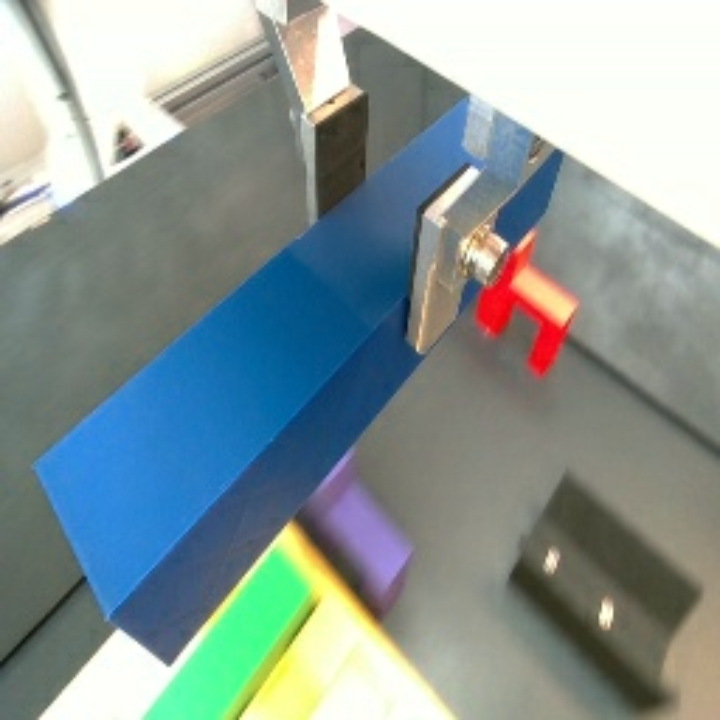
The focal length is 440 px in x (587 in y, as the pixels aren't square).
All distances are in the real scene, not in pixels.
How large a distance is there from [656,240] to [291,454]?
49.2 cm

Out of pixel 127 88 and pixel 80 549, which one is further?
pixel 127 88

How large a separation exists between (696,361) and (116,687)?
22.21 inches

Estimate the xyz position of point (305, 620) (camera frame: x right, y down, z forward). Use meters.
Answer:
(-0.034, 0.141, 0.321)

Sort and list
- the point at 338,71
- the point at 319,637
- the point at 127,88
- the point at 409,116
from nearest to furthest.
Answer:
the point at 338,71, the point at 319,637, the point at 127,88, the point at 409,116

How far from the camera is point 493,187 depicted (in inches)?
4.78

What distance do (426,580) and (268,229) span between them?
1.020ft

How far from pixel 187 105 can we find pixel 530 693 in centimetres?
85.8

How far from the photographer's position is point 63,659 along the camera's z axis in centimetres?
35.4

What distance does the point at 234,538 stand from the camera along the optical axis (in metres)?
0.122

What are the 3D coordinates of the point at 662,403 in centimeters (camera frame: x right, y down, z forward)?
(33.3, 3.3, 46.7)

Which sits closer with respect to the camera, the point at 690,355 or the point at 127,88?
the point at 690,355

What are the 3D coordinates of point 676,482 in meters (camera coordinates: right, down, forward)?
(0.323, 0.089, 0.434)

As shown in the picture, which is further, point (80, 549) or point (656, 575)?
point (656, 575)

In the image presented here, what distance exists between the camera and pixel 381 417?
468 mm

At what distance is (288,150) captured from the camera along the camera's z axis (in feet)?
1.615

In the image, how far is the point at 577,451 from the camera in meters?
0.450

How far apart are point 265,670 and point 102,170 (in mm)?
433

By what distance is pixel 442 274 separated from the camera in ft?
0.413

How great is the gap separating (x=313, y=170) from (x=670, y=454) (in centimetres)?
46.9

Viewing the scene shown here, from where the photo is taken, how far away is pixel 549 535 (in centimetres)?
40.1

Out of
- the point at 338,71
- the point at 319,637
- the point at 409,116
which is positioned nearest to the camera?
the point at 338,71

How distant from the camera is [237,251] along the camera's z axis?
458 millimetres
